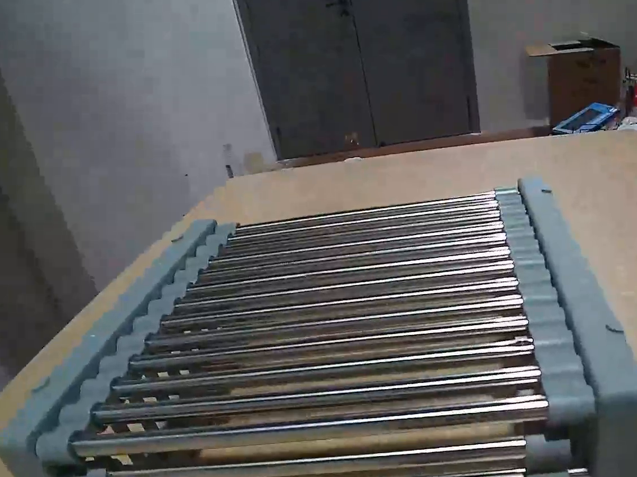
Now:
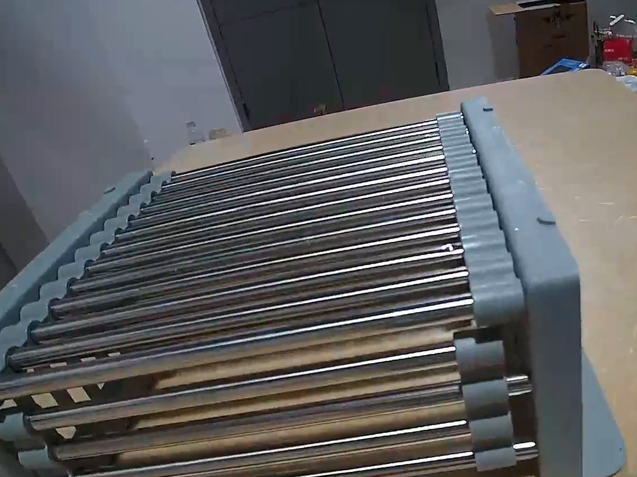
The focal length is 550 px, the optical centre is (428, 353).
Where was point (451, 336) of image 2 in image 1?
[523, 431]
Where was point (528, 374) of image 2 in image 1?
[589, 469]
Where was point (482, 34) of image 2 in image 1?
[515, 74]
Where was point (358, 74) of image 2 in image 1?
[391, 105]
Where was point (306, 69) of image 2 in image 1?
[341, 98]
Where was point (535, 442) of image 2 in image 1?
out of view
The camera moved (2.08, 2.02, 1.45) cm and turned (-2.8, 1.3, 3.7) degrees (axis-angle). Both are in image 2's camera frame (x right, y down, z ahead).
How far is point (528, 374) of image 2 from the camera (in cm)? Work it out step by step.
Match in image 1: (589, 469)
Lens distortion: small
With the camera's turn undone = (589, 469) rotated by (2.8, -1.3, -3.7) degrees = (580, 431)
Parallax in y = 431 − 374 = 57 px
Pixels from centre = 431 − 353 = 78 px
Depth = (focal length × move down − pixels from centre × move ahead) / parallax = (550 × 2.02 − 78 × 1.45) / 57 = (1111 − 113.1) / 57 = 997.9 / 57 = 17.5 cm
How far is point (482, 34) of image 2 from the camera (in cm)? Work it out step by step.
Match in image 1: (515, 74)
Lens distortion: too large to triangulate
Estimated depth ≈ 364.4 cm
